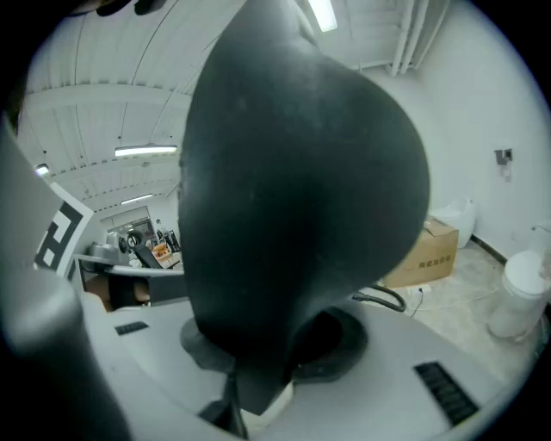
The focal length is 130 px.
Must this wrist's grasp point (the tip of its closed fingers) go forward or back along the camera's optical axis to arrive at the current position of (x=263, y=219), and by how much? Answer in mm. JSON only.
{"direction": "back", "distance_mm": 47}

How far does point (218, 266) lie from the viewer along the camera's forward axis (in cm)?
6.3

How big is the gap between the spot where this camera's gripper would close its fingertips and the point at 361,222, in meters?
0.087

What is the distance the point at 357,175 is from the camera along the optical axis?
0.056 meters

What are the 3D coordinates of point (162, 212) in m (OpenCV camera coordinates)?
(-5.311, -0.446, 4.858)

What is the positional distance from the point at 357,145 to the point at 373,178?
1.8 centimetres

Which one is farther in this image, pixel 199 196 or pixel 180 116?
pixel 180 116

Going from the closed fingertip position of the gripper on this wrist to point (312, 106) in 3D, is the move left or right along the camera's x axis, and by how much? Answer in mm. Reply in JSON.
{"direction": "right", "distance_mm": 26}

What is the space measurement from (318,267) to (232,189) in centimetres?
5.7

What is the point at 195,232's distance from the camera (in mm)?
62

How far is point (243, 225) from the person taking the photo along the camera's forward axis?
0.060 m

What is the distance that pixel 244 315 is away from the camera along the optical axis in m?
0.066

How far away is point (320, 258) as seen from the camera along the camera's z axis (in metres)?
0.061

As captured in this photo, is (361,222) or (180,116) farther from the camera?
(180,116)

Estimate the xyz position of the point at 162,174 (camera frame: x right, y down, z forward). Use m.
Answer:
(-3.828, -1.589, 3.357)

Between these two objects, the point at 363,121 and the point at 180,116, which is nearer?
the point at 363,121

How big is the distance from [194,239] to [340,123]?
97 millimetres

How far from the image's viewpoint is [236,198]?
5.9 centimetres

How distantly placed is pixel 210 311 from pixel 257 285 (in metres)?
0.040

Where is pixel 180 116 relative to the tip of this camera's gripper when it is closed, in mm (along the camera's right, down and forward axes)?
(-1835, -2064, 1615)

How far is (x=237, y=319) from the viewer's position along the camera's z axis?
66 millimetres

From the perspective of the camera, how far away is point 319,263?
6.1cm

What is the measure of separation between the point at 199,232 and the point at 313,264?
0.061m

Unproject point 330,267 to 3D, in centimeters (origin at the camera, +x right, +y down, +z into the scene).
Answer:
(2.7, 2.3, 6.2)

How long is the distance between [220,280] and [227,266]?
0.033 feet
